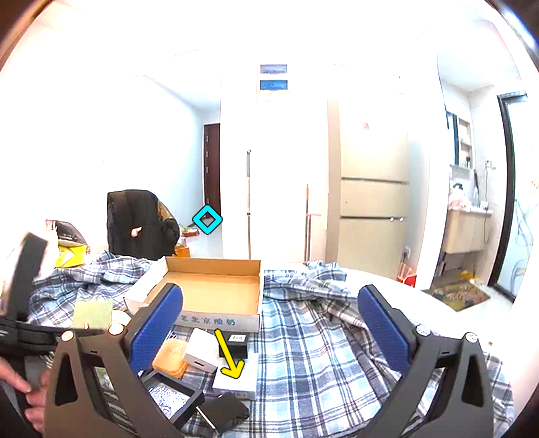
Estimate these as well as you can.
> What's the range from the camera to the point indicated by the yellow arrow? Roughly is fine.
roughly 185mm
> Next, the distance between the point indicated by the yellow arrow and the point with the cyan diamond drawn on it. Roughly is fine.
roughly 4465mm
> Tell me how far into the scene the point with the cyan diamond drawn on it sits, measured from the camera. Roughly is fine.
roughly 4443mm
